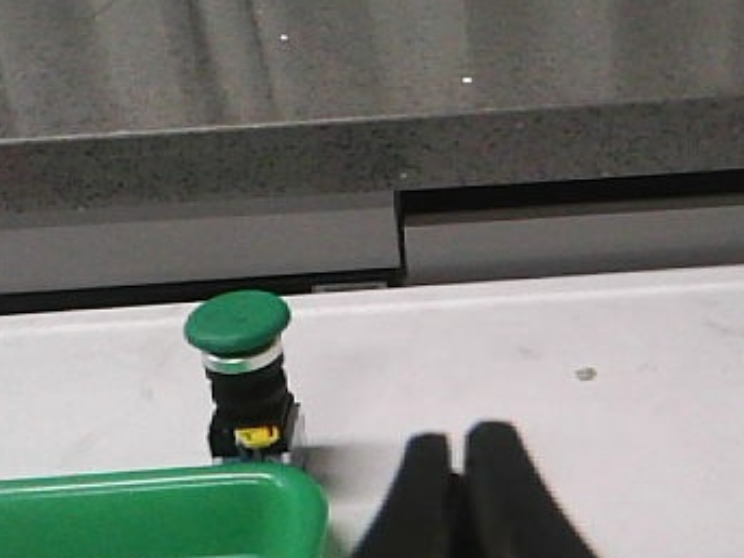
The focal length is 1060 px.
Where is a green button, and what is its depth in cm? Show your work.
Pixel: (234, 323)
Opposite edges: (187, 323), (288, 323)
Size in the image = 288 − 187 = 101 px
Physical size ≈ 3.7 cm
Distance from the camera = focal length × physical size / size in the image = 1060 × 3.7 / 101 = 38.8 cm
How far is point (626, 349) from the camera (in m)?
0.498
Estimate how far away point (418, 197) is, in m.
0.555
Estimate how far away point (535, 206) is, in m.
0.560
